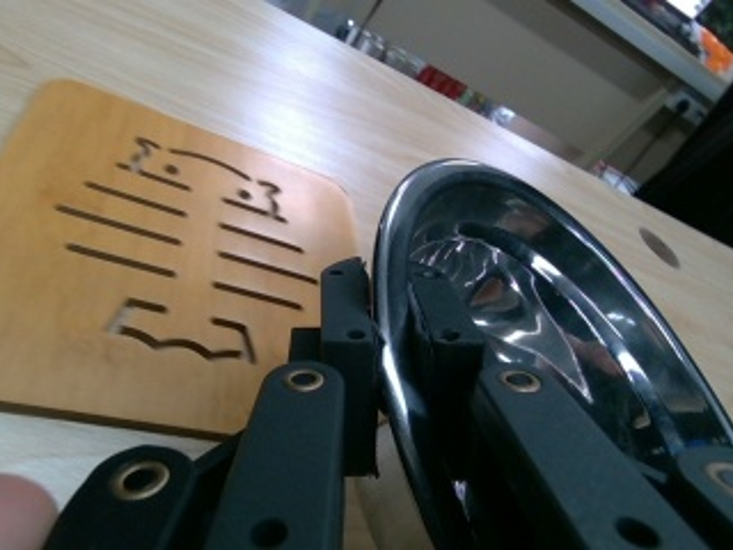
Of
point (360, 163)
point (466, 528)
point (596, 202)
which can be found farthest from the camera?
point (596, 202)

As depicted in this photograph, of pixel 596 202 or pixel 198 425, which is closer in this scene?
pixel 198 425

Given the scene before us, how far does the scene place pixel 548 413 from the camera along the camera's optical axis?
0.07 metres

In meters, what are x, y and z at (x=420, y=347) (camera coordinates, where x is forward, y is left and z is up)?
(0.085, -0.009, -0.012)

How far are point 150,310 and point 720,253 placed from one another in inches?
24.86

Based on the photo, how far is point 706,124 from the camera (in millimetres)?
1391

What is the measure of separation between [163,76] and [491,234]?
0.581ft

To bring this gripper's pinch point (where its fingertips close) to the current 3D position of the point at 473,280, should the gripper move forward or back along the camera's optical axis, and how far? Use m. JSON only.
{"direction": "forward", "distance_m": 0.068}

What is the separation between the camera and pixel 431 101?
0.41m

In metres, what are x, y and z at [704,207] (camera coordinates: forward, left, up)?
(1.372, -0.898, 0.180)

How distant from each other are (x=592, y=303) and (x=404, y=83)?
0.28 meters

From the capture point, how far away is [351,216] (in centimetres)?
24.4

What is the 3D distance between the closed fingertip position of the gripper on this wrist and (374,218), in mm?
149

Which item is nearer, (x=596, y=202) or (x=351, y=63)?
(x=351, y=63)

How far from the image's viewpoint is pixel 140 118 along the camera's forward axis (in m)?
0.21

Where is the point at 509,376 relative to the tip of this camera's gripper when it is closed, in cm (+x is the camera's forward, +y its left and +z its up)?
(-3.9, -1.8, -0.8)

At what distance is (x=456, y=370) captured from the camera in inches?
3.17

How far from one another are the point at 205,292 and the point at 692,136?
5.312ft

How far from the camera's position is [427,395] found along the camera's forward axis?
0.270 feet

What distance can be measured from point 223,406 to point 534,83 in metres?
1.76

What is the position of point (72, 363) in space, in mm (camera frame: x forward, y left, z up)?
(130, 80, -24)

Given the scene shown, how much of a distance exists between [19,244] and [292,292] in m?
0.09

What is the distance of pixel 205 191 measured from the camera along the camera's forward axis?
199 mm

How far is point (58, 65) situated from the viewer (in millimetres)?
205

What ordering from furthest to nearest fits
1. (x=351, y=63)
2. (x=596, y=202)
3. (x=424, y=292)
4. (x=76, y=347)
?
(x=596, y=202) → (x=351, y=63) → (x=76, y=347) → (x=424, y=292)

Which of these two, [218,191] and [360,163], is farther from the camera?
[360,163]

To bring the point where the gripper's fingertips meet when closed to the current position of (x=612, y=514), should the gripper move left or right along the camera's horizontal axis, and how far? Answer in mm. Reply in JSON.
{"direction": "right", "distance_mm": 22}
